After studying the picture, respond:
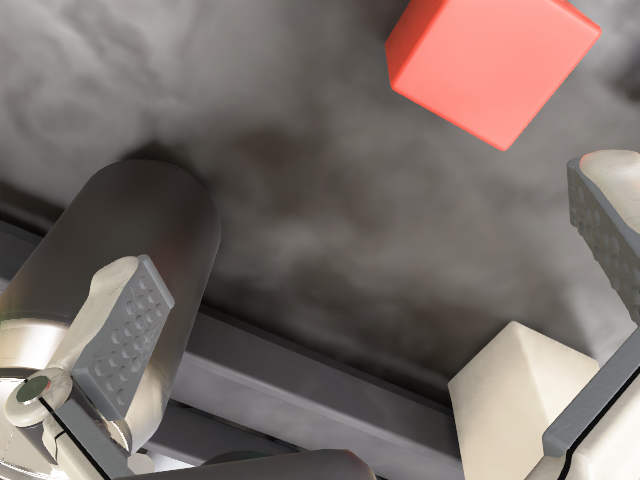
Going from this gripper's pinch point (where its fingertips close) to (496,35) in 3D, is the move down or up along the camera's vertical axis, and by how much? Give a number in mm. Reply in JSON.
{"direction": "up", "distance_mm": 57}

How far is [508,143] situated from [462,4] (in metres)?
0.046

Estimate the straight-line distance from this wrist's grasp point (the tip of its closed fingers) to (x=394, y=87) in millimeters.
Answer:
65

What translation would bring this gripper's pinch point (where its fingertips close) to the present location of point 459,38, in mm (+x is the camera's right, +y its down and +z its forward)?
(33, -56, 35)

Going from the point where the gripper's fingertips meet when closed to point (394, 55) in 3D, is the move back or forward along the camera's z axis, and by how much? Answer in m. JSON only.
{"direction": "forward", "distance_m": 0.056}

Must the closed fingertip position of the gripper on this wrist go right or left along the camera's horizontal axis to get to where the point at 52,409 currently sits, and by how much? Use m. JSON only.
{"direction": "left", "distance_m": 0.053}

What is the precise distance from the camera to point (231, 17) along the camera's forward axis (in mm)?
207

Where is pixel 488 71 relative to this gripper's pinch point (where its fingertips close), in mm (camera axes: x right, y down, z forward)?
(42, -48, 40)

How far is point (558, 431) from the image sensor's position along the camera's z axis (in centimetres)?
6.9

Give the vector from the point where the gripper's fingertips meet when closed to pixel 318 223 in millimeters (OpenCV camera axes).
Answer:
(-8, -6, 126)

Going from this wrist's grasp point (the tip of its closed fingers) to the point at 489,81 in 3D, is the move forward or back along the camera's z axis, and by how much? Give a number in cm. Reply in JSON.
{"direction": "forward", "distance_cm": 4.1}

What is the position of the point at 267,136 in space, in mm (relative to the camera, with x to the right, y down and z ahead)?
(-21, -42, 233)

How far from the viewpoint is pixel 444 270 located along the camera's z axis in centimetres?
26.7

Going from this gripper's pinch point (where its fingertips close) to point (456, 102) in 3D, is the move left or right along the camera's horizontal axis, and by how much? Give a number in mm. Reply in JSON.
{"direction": "right", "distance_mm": 34}

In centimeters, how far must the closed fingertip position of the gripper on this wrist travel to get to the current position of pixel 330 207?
12.2

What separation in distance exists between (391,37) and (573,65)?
0.205 feet

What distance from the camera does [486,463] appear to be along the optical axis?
25.3 centimetres

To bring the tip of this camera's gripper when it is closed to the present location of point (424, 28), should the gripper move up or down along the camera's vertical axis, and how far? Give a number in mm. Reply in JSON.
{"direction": "up", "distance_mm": 59}

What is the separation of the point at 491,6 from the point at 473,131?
1.46 inches

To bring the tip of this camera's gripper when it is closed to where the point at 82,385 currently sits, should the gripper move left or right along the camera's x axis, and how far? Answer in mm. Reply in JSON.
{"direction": "left", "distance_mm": 51}
